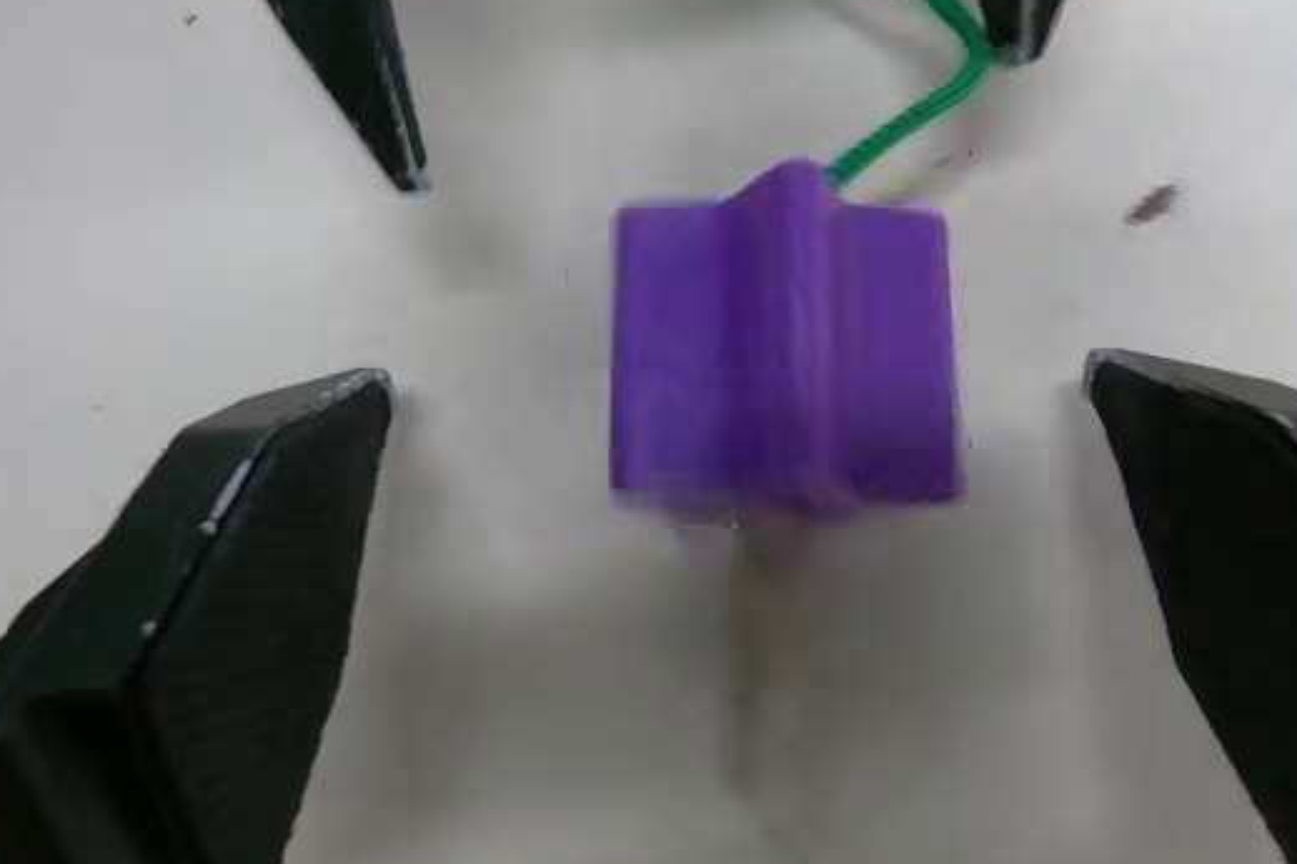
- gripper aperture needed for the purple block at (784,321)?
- approximately 2.9 cm
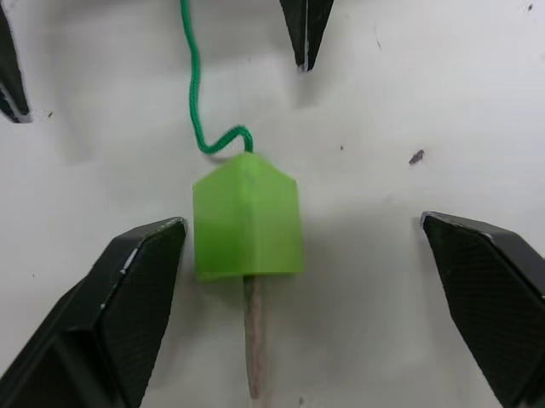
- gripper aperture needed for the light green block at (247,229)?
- approximately 3.1 cm
